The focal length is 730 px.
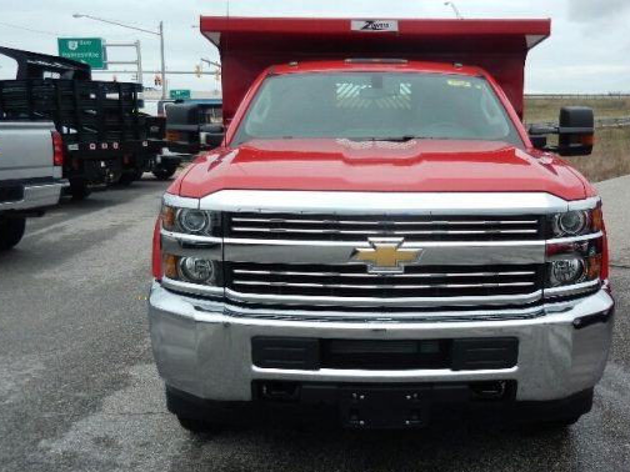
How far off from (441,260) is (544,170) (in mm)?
724

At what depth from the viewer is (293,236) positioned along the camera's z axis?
9.58 ft

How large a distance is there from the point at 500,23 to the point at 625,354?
2628 millimetres

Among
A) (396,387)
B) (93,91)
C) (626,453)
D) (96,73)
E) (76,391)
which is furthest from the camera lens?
(96,73)

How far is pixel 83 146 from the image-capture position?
14044mm

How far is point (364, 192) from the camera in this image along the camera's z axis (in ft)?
9.46

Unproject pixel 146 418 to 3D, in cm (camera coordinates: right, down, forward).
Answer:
(-90, 98, 401)

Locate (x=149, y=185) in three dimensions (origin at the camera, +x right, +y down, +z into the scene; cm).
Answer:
(-411, -127, 1868)

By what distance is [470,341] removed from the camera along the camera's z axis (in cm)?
284

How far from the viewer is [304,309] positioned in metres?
2.96

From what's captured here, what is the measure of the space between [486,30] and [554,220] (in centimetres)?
305

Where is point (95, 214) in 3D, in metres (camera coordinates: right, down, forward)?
(-3.74, -0.38, 12.89)

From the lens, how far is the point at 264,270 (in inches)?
117

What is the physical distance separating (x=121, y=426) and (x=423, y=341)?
1.86m

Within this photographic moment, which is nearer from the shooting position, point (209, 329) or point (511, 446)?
point (209, 329)

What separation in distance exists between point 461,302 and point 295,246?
707 mm

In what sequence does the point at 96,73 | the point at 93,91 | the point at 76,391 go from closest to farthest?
the point at 76,391
the point at 93,91
the point at 96,73

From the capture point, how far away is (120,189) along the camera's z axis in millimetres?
17526

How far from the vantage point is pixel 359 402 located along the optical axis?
9.43ft

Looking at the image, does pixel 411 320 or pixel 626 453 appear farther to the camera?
pixel 626 453

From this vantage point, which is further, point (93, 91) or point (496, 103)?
point (93, 91)

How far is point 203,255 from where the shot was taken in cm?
301

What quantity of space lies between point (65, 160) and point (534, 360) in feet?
40.6
